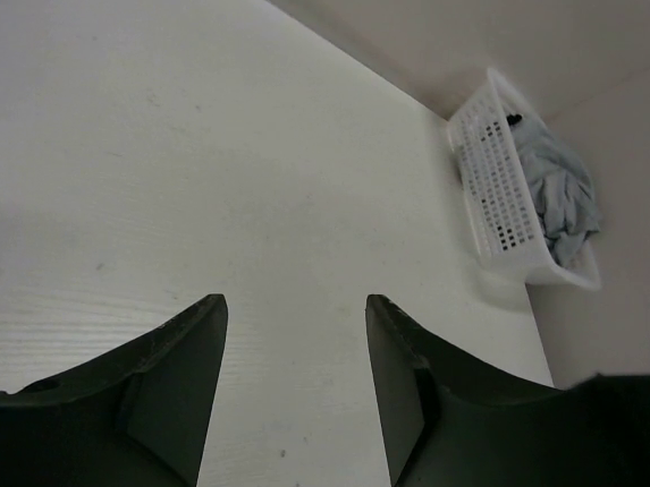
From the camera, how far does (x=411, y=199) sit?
59.8cm

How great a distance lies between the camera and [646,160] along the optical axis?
29.17 inches

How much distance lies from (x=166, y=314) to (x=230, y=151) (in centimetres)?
16.6

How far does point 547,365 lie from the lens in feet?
2.426

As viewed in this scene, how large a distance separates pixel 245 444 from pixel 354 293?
0.620 feet

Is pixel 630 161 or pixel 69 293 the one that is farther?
pixel 630 161

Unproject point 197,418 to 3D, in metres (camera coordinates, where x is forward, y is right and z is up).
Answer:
(0.114, -0.033, -0.046)

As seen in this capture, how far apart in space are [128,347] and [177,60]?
359 mm

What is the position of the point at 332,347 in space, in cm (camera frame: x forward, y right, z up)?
(40.0, 0.7, -9.4)

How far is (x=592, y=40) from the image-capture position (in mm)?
690

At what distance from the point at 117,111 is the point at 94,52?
0.051 metres

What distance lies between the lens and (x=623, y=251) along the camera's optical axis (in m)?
0.738

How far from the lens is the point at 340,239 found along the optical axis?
463 mm

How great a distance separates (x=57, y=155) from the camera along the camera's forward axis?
0.938ft

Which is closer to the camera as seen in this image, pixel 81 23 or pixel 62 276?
pixel 62 276

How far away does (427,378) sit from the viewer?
7.8cm

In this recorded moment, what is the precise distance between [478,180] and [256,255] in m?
0.453

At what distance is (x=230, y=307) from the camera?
0.339 meters

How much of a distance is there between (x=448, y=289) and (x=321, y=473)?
0.319 metres

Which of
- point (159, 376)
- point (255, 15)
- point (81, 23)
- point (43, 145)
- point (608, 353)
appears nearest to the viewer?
point (159, 376)

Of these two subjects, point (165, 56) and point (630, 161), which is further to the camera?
point (630, 161)

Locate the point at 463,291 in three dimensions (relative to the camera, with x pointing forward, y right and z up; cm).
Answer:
(61.3, 19.0, -6.7)

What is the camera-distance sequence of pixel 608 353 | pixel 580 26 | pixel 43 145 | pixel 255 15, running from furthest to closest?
pixel 608 353, pixel 580 26, pixel 255 15, pixel 43 145
